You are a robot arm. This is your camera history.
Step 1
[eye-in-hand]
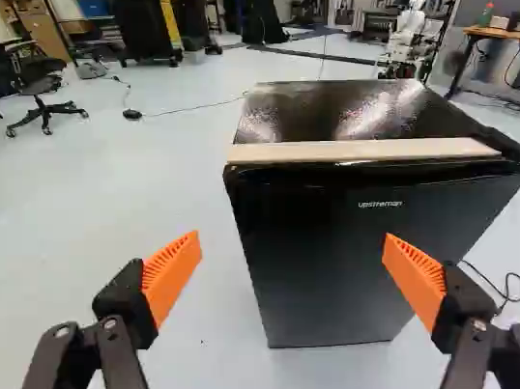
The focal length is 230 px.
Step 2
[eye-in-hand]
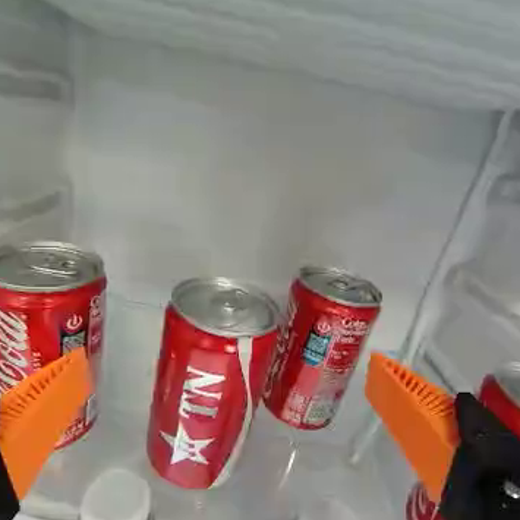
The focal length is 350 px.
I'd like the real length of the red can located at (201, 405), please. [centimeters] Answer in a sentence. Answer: The true length of the red can located at (201, 405), not its pixel size, is 11.3 centimeters.
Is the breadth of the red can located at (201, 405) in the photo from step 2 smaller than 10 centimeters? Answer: Yes.
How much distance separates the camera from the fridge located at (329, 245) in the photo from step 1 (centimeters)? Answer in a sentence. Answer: In camera coordinates, the fridge located at (329, 245) in the photo from step 1 has a depth of 43.8 centimeters.
